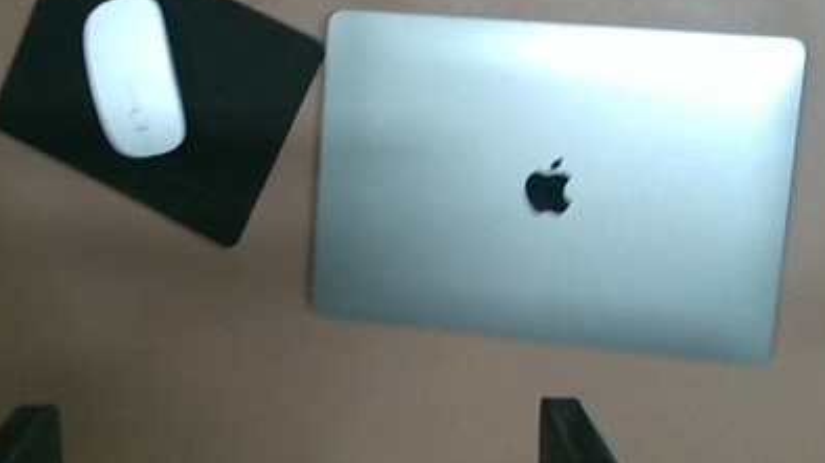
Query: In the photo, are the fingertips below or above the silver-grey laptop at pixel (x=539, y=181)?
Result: below
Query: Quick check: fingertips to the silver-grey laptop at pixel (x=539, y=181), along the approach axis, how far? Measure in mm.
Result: 370 millimetres
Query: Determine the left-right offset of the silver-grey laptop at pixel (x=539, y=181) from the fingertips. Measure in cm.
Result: right 13.0 centimetres
